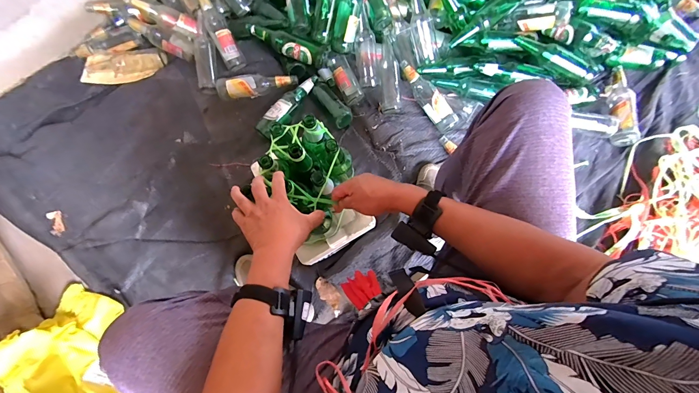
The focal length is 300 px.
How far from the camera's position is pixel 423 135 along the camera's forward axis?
3.250 ft

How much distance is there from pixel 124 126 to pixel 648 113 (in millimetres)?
1735

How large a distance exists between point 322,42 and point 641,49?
1.018 metres

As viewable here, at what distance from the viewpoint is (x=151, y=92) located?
41.33 inches

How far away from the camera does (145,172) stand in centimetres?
97.0

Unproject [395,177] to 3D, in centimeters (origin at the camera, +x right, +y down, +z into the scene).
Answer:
(14.2, -5.8, 93.3)

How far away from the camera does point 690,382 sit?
0.537 feet

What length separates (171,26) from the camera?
3.331ft

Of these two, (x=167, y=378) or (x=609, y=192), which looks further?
(x=609, y=192)

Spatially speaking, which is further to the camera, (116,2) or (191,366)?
(116,2)

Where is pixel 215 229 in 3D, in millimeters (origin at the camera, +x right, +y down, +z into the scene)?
(-405, 100, 915)

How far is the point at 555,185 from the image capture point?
1.394ft

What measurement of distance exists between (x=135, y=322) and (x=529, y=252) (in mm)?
507

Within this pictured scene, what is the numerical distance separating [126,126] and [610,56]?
1.618 meters

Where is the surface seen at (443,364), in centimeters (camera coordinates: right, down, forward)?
(8.3, 14.8, 26.7)

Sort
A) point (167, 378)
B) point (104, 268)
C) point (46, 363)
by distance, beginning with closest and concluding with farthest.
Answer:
point (167, 378)
point (46, 363)
point (104, 268)

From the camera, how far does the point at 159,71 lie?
1062 mm

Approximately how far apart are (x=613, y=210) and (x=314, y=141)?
0.905 m

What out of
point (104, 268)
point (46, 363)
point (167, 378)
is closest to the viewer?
point (167, 378)

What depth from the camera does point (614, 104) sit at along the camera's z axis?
973mm

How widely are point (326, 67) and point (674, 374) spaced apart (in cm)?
103.8

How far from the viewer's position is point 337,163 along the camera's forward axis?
2.134 ft
